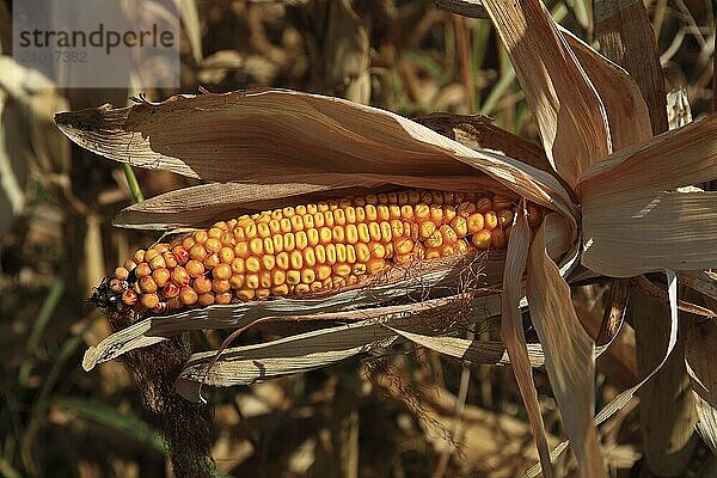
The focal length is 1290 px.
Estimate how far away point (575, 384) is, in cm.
44.7
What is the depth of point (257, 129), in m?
0.510
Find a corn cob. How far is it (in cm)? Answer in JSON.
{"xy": [306, 247], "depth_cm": 48.6}
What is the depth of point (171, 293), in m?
0.487
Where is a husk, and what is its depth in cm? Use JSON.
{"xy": [319, 305], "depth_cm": 48.8}
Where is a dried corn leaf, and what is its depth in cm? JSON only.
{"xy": [304, 136], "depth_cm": 50.7}
